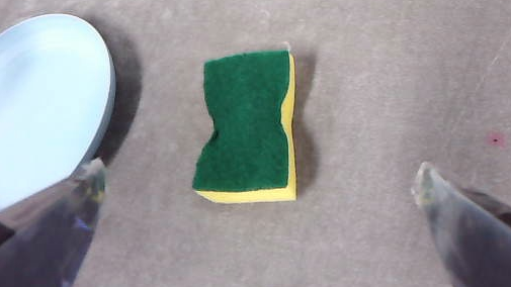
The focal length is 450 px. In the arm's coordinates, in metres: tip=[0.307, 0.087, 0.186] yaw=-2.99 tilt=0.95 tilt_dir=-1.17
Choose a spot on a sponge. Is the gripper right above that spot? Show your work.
Sponge: at (245, 123)
Where the gripper would land: (352, 272)
Offset right in the image: about -0.057 m
Offset up in the image: about 0.089 m
Image right, in the arm's axes = (cos(yaw), sin(yaw)) = (cos(-2.99), sin(-2.99)) = (-0.989, -0.151)
Image up, in the arm's axes = (-sin(yaw), cos(yaw)) = (0.151, -0.989)
Move = offset right * image right + offset up * image up = -0.057 * (-0.989, -0.151) + 0.089 * (0.151, -0.989) = (0.070, -0.079) m
New position = tip + move = (0.307, 0.087) + (0.070, -0.079) = (0.377, 0.008) m
Distance to move = sqrt(0.070^2 + (-0.079)^2) = 0.106 m
Lined up (within 0.02 m)? 0.106 >= 0.02, so no
